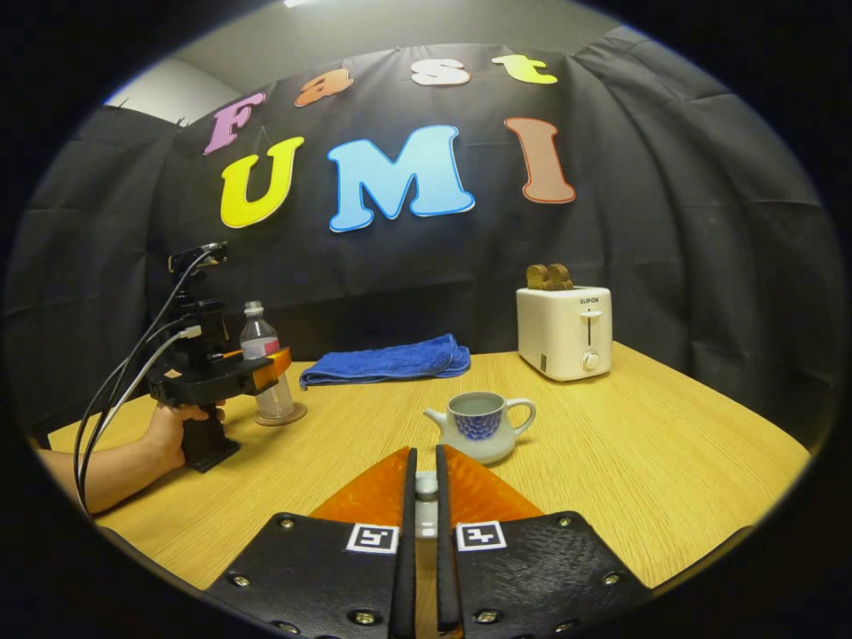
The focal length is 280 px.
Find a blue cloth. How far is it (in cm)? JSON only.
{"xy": [431, 358], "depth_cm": 57.7}
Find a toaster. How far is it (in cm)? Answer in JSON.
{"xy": [561, 316], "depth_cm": 40.2}
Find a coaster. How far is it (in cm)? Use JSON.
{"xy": [301, 409], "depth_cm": 41.5}
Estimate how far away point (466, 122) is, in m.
0.563
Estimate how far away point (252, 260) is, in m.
0.675
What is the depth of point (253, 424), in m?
0.367
